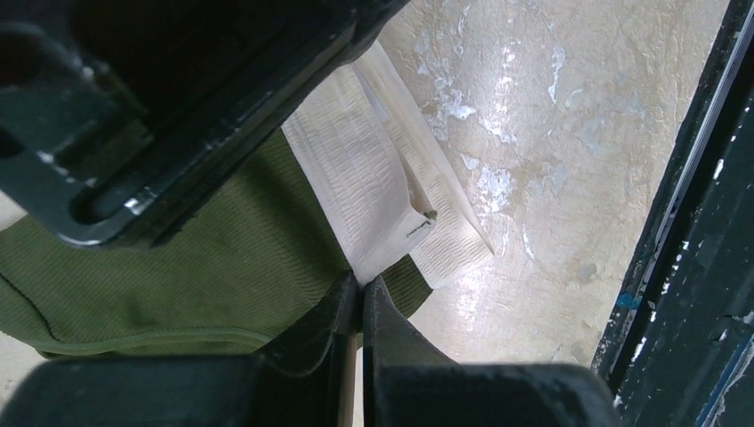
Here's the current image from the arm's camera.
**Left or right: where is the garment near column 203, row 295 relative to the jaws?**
left

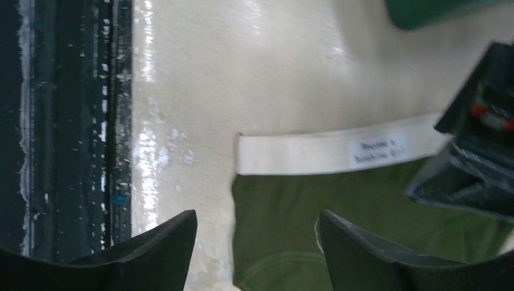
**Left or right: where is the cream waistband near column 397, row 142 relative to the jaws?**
right

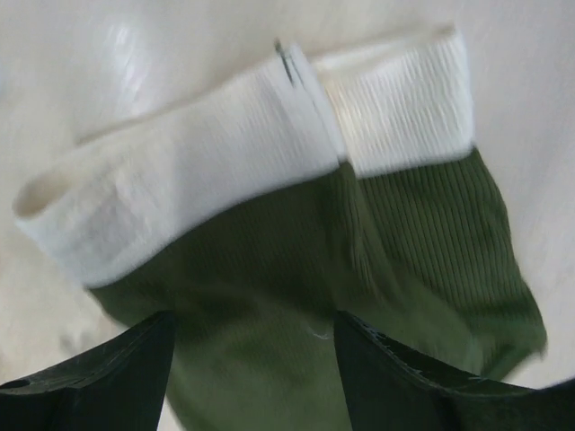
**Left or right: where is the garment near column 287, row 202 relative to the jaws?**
right

